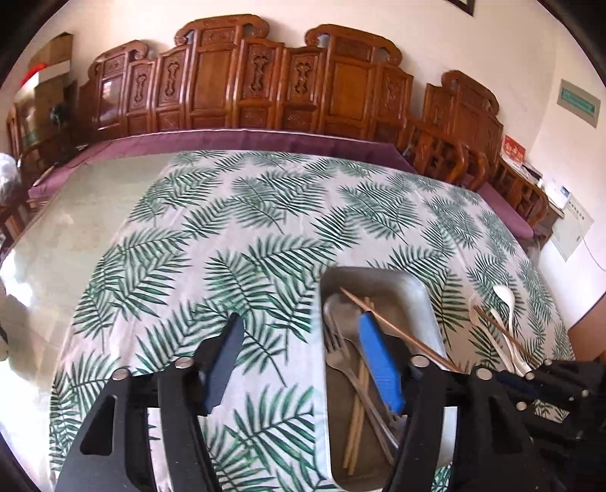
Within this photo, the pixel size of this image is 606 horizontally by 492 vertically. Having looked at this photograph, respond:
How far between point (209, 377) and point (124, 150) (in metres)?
1.218

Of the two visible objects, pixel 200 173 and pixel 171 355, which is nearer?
pixel 171 355

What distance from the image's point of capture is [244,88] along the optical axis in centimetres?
92.2

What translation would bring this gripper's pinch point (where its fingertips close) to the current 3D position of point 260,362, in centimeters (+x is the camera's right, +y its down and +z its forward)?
(-4.1, 6.8, 8.0)

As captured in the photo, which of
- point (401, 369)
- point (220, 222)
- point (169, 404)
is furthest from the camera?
point (220, 222)

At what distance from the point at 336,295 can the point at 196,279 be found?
0.168 m

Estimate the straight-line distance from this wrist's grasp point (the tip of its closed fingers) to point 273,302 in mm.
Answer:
135

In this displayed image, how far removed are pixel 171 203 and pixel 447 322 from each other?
48.1 cm

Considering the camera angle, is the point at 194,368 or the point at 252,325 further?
the point at 252,325

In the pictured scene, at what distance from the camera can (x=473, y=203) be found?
57.0cm

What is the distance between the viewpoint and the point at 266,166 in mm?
486

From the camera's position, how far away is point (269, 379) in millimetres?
199

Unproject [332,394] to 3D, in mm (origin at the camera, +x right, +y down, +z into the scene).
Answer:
(28, 131, 195)

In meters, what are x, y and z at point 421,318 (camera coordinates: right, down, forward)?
(0.131, 0.068, 0.228)

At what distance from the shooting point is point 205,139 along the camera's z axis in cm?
87.6

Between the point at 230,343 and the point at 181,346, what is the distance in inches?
5.98

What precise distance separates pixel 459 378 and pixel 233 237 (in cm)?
31.2

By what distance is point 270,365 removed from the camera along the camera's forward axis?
20.9 centimetres

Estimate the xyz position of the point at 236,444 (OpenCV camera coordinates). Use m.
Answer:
(-0.058, 0.164, 0.149)

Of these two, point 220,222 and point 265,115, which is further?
point 265,115

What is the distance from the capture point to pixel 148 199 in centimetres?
36.1

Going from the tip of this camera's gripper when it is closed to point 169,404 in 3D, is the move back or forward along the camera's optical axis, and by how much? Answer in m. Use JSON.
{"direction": "back", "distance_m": 0.076}

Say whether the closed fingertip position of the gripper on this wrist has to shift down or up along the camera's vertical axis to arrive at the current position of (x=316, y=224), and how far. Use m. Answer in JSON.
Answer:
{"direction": "up", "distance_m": 0.088}

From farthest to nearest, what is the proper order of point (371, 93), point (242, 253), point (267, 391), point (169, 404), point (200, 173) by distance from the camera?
point (371, 93)
point (200, 173)
point (242, 253)
point (267, 391)
point (169, 404)

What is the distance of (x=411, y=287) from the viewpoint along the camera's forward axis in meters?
0.247

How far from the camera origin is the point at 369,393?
19.6 cm

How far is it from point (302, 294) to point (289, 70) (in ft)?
3.803
